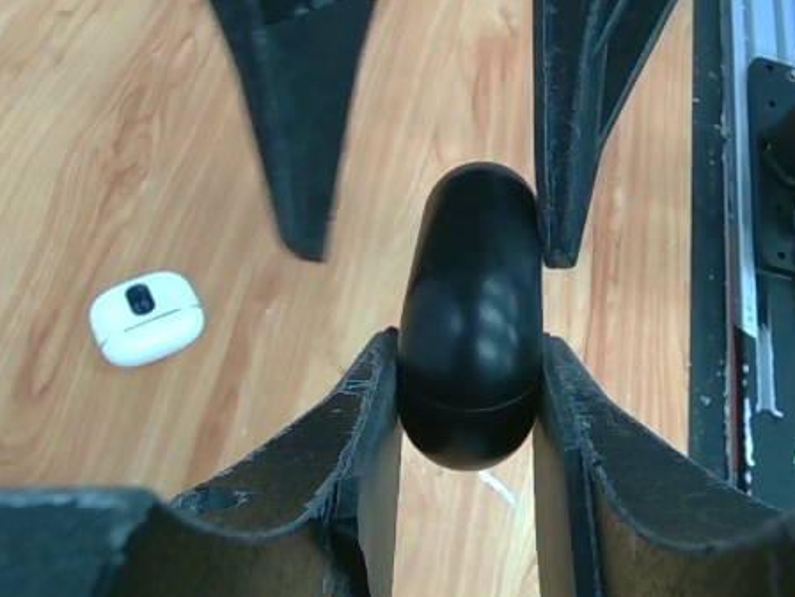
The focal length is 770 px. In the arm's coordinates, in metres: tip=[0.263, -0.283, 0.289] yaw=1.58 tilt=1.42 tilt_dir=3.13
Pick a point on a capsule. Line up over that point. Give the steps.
Capsule: at (472, 304)
Spot straight below the gripper: (471, 349)
Offset right in the picture ≈ -0.005 m
Offset up in the picture ≈ -0.006 m, ignoring height (the point only appears above the landing spot because of the viewpoint)
Picture right, in the arm's axes = (cos(yaw), sin(yaw)) = (cos(1.58), sin(1.58)) = (-0.009, 1.000)
Picture up, in the arm's axes = (-sin(yaw), cos(yaw)) = (-1.000, -0.009)
Move = offset right × picture right + offset up × picture up = -0.005 × (-0.009, 1.000) + (-0.006) × (-1.000, -0.009) = (0.006, -0.005) m
Goal = tip + move = (0.263, -0.283) + (0.006, -0.005) = (0.269, -0.288) m
Length of the move = √(0.006² + (-0.005)²) = 0.008 m
Lined up before moving (within 0.02 m)? 0.008 < 0.02, so yes
